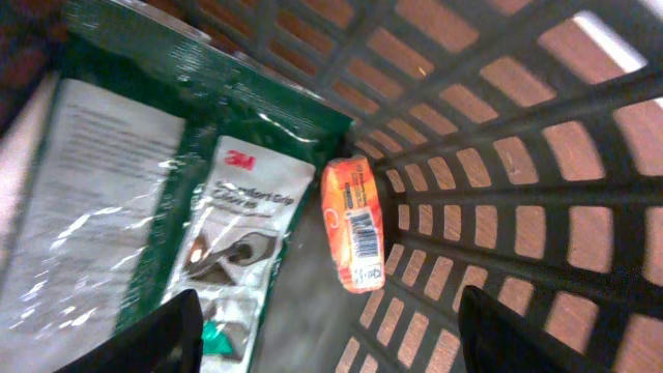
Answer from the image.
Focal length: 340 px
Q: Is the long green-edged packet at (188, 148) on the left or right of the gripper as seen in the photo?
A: left
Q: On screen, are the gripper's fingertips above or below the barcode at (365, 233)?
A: below
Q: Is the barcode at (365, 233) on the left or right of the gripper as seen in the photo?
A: right
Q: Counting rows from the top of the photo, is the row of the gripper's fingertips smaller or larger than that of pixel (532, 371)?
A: smaller
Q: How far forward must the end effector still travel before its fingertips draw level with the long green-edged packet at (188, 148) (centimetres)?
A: 9.1 centimetres
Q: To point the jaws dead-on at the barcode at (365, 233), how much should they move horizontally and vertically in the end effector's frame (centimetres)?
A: 1.9 centimetres to the right; 3.3 centimetres down
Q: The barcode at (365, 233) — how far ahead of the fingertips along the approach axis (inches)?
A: 3.4 inches
